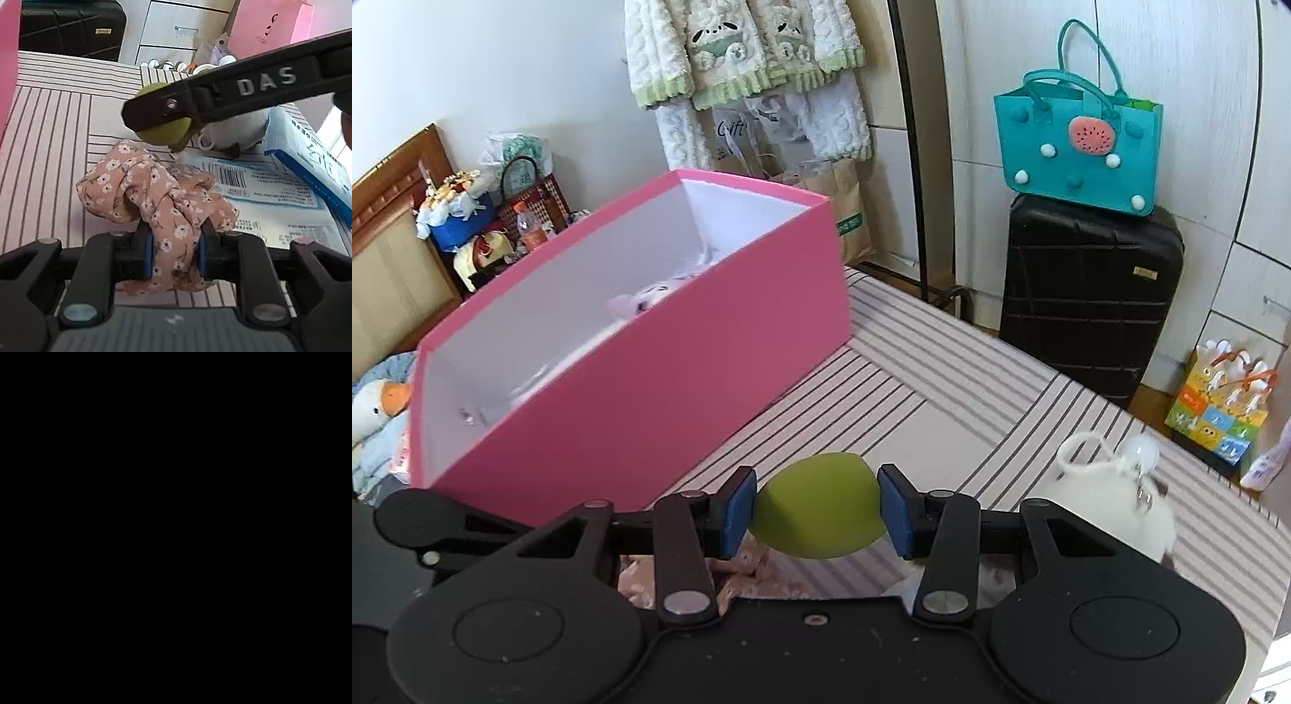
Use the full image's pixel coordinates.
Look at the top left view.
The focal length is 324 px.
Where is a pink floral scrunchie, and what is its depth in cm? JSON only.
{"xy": [154, 193], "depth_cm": 13.4}
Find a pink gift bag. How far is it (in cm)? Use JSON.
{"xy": [270, 20], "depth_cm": 90.2}
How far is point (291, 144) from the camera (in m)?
0.263
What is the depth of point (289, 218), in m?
0.233
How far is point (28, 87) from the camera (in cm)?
28.9
